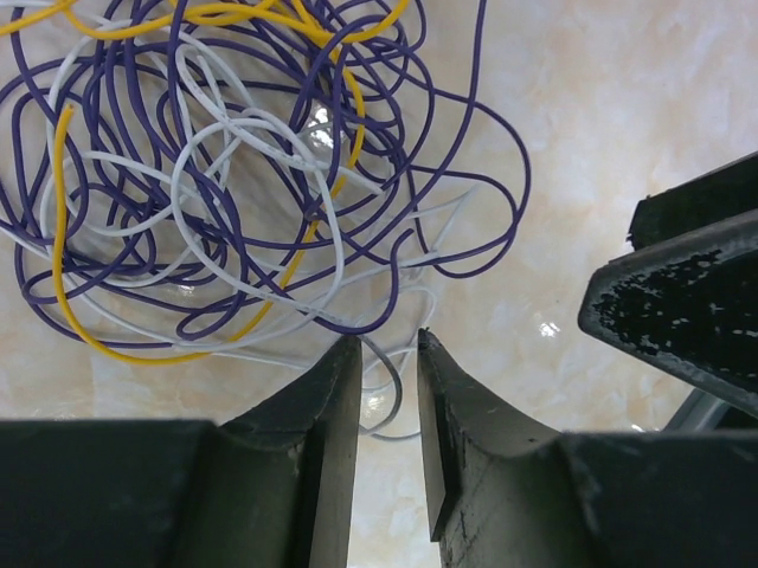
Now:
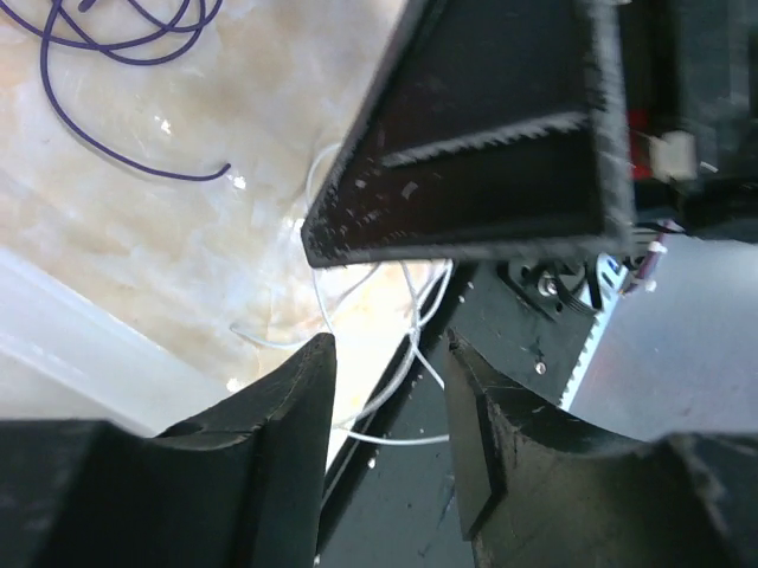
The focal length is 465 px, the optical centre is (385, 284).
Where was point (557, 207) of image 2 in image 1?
moved
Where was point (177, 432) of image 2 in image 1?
on the gripper
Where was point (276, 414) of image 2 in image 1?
on the gripper
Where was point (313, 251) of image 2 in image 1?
moved
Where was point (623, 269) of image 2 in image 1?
out of view
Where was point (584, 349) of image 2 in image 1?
out of view
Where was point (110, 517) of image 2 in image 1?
on the gripper
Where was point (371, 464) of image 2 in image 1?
out of view
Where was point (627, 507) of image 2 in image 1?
on the gripper
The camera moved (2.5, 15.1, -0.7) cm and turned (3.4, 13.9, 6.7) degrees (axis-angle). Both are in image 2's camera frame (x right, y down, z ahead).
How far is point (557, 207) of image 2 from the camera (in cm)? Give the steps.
Match in image 1: it moved, so can't triangulate
Estimated depth: about 8.5 cm
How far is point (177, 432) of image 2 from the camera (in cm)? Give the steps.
Match in image 1: it moves with the camera, so can't triangulate
Estimated depth: about 7.0 cm
